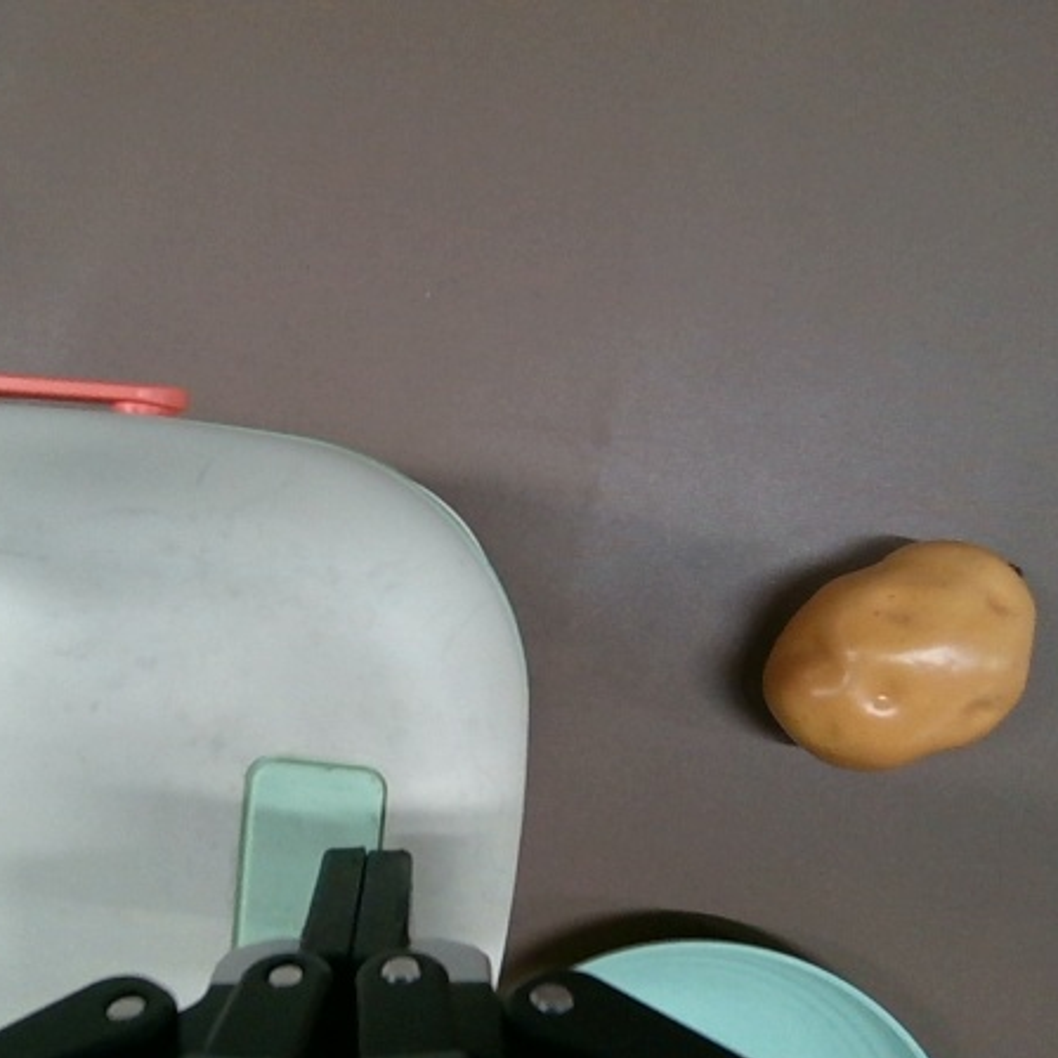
Query: Tell me how wide the brown potato @ column 900, row 652 is. (in centimeters) No need to be exact. Just the number.
Result: 9
Query: Next, the distance between the brown potato @ column 900, row 652 and the rounded square @ column 312, row 825. (in centimeters) No need to be exact. Just the number.
Result: 21
